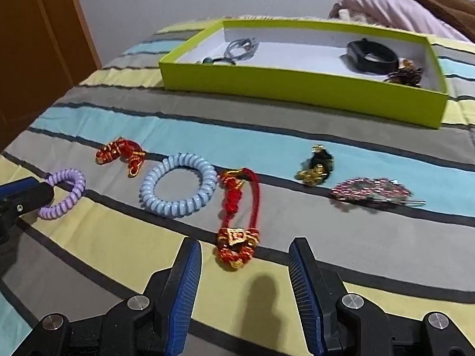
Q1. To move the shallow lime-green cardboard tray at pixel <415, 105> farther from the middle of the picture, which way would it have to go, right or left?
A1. right

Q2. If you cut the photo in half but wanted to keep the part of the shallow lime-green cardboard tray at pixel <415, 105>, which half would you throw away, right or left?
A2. left

